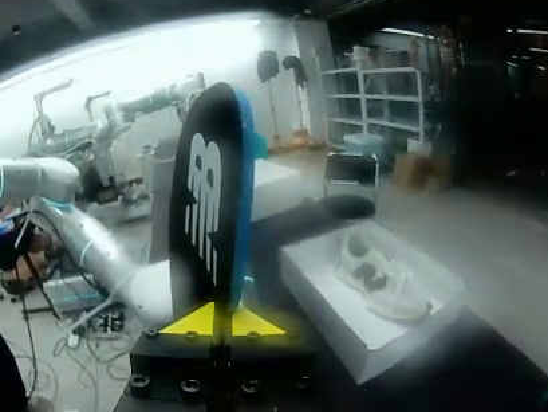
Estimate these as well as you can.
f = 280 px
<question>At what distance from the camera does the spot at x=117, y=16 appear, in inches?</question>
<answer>124 in</answer>
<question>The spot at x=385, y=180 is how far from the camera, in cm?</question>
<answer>349 cm</answer>
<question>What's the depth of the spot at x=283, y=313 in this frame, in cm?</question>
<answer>62 cm</answer>
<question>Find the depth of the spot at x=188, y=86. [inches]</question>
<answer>56 in</answer>
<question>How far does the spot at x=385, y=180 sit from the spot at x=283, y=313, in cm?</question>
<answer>325 cm</answer>
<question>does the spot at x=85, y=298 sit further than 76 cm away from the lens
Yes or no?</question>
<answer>yes</answer>
